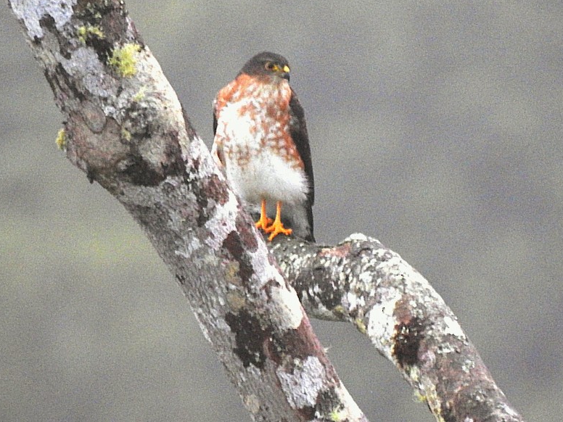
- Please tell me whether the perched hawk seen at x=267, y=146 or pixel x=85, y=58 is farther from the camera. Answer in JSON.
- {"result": "perched hawk seen at x=267, y=146"}
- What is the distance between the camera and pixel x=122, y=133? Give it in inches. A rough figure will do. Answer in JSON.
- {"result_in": 35}
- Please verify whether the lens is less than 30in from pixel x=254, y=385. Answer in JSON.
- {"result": false}
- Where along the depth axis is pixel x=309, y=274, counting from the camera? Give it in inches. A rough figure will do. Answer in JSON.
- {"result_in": 51}
